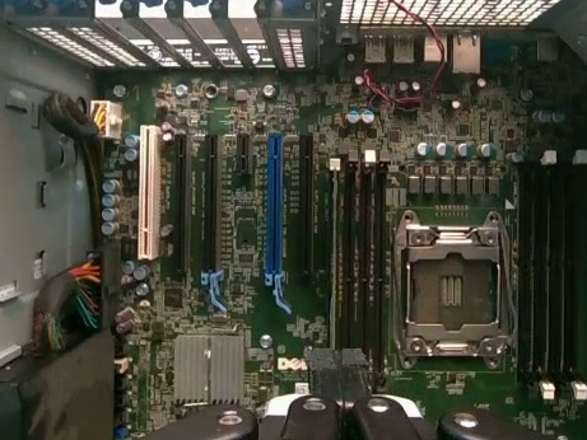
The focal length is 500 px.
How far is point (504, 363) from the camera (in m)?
0.327
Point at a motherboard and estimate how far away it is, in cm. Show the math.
Location: (294, 215)
Opposite edges: (121, 247), (586, 242)
Apparent span = sqrt((586 - 121)**2 + (247 - 242)**2) = 465 px
Real span ~ 30.6 cm
Distance from the camera = focal length * real span / apparent span = 500 * 30.6 / 465 = 32.9 cm
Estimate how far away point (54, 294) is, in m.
0.267
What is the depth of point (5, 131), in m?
0.243
